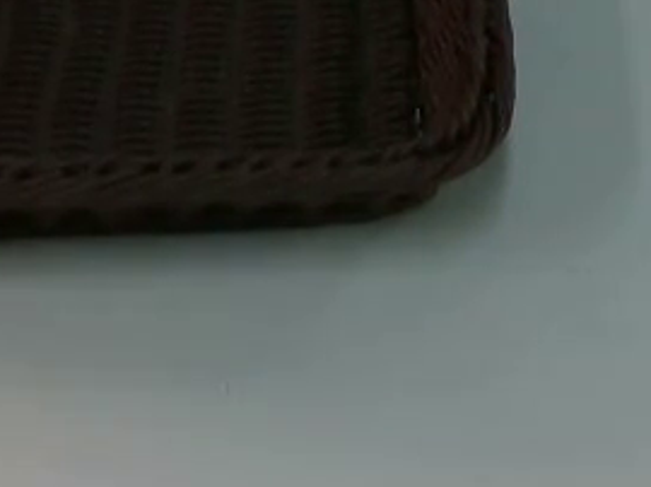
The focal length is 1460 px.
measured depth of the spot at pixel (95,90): 549 millimetres
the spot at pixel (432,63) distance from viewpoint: 525 millimetres
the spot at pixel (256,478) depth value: 447 millimetres
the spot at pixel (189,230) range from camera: 510 millimetres
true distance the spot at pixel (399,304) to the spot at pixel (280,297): 40 millimetres
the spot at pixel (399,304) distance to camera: 485 millimetres
